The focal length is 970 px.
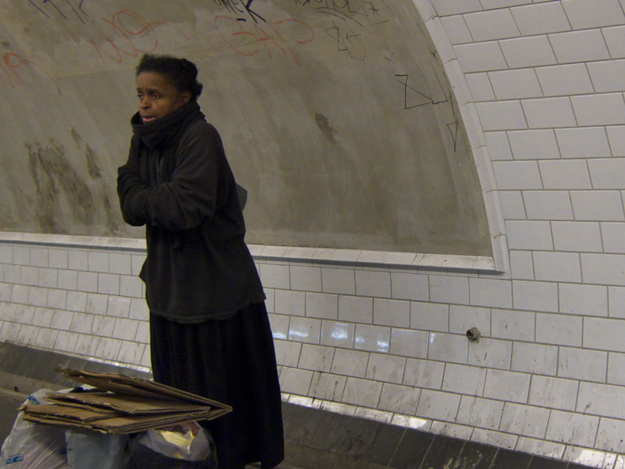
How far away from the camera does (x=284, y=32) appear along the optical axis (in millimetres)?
4879

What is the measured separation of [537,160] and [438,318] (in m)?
0.99

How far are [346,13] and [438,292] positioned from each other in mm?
1395

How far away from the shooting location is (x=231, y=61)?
17.4 feet

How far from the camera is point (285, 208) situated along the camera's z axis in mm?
5561

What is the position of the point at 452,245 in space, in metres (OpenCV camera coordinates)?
(0.68, 0.05, 4.66)

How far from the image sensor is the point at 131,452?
12.4 ft

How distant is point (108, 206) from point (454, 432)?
10.8ft

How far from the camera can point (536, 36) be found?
385 cm

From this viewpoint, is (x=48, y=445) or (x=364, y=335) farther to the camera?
(x=364, y=335)

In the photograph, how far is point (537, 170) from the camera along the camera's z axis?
4134 millimetres

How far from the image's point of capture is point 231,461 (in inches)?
165

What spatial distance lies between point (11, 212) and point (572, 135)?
5.05m

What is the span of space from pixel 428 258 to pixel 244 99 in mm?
1458

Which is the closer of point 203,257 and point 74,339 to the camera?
point 203,257

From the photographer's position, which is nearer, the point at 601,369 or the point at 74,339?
the point at 601,369

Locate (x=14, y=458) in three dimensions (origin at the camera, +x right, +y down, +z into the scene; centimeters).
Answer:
(-122, 93, 421)

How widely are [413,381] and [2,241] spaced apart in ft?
13.6

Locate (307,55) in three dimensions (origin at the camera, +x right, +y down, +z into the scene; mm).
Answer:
(-21, -897, 4879)

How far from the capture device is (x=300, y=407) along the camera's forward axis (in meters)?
5.21

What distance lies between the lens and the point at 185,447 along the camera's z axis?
12.4 ft

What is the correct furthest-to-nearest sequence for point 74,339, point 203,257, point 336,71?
point 74,339, point 336,71, point 203,257

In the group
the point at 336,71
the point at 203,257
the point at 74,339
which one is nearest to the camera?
the point at 203,257
